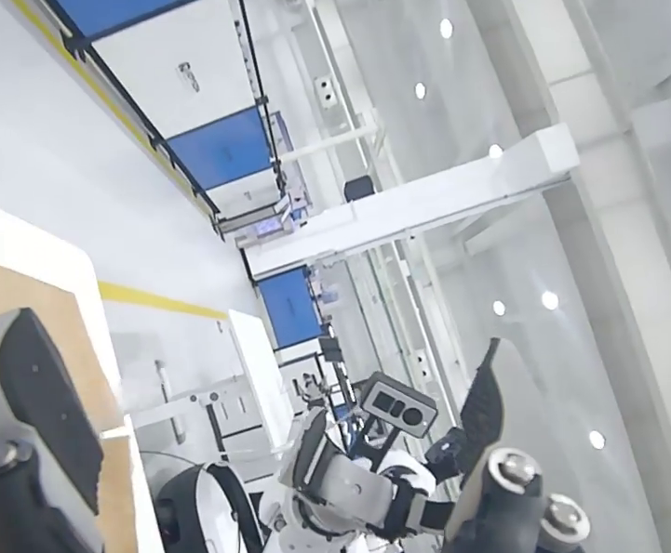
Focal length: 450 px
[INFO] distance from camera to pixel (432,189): 661.4 cm
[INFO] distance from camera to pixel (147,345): 239.2 cm
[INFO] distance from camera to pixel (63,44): 259.8 cm
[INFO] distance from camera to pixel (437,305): 790.7 cm
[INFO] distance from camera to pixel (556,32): 575.7 cm
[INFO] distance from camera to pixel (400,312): 797.6 cm
